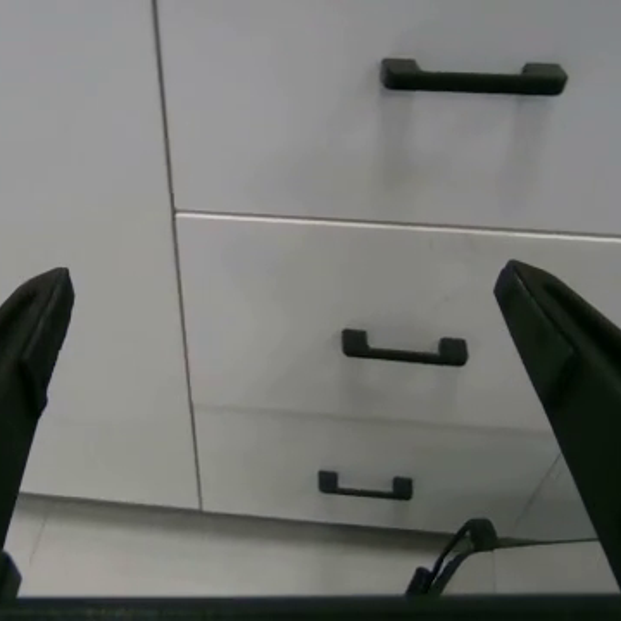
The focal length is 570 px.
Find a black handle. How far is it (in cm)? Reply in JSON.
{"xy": [544, 78], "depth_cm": 32.1}
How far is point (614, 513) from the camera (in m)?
0.090
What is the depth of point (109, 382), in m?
0.543
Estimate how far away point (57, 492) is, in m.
0.674
